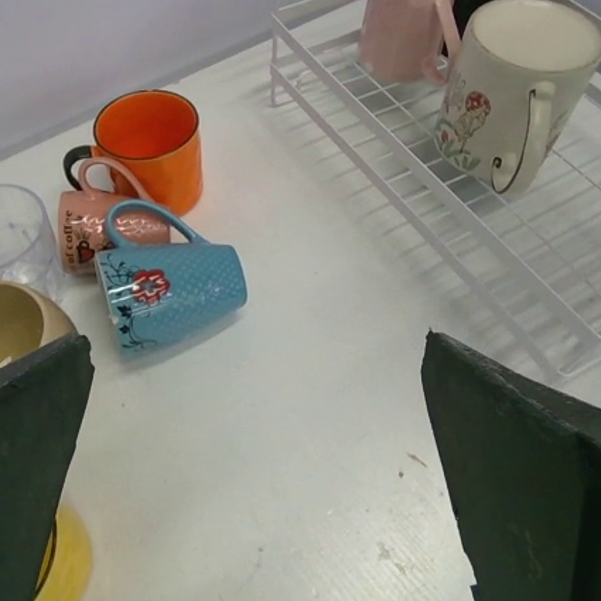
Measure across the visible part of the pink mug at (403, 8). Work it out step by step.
Real span ≈ 8.0 cm
Edge pixels: (366, 6), (451, 11)
Span in the image = √((451 - 366)² + (11 - 6)²) = 85 px
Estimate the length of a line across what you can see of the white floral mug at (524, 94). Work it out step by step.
Real span ≈ 9.7 cm
Edge pixels: (456, 61), (567, 116)
Span in the image = √((567 - 456)² + (116 - 61)²) = 124 px
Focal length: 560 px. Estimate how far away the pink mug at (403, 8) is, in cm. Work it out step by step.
Distance from the camera = focal length · real span / span in the image = 560 · 8.0 / 85 = 52.7 cm
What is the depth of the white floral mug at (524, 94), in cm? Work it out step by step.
Distance from the camera = focal length · real span / span in the image = 560 · 9.7 / 124 = 43.8 cm
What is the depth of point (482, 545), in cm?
10.8
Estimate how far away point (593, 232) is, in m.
0.51
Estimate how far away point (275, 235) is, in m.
0.51
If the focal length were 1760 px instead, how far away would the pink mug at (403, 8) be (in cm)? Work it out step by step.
Distance from the camera = focal length · real span / span in the image = 1760 · 8.0 / 85 = 165.6 cm
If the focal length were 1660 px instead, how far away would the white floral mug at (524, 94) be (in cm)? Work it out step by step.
Distance from the camera = focal length · real span / span in the image = 1660 · 9.7 / 124 = 129.9 cm
